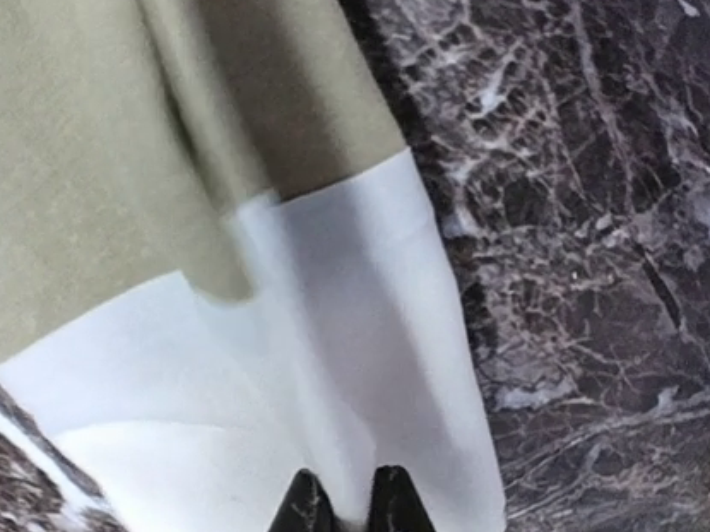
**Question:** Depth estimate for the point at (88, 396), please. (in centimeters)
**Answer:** about 10.4 centimeters

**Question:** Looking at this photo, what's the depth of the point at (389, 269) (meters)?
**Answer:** about 0.095 meters

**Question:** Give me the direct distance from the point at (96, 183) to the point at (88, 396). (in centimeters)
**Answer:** about 4.3 centimeters

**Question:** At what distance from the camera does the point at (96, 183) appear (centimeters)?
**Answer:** about 9.0 centimeters

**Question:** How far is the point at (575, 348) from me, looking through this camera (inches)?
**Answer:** about 4.1 inches

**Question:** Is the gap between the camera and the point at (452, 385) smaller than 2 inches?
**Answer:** no

